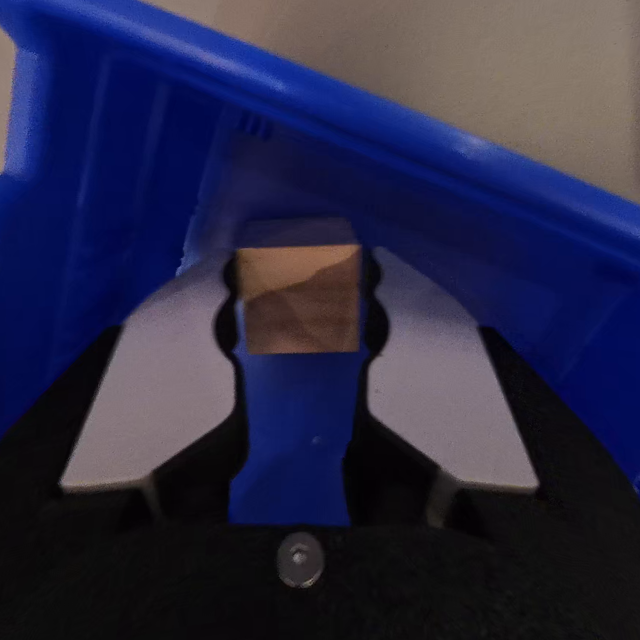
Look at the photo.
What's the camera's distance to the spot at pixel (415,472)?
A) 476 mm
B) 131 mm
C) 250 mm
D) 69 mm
D) 69 mm
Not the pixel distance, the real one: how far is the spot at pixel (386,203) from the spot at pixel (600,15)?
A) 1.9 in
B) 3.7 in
B) 3.7 in
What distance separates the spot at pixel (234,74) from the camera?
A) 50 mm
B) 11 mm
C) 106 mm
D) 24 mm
A) 50 mm
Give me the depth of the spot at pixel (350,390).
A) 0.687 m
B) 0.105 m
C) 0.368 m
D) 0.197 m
D) 0.197 m
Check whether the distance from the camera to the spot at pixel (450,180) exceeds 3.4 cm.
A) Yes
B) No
A) Yes
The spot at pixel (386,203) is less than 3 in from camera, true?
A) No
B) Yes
A) No
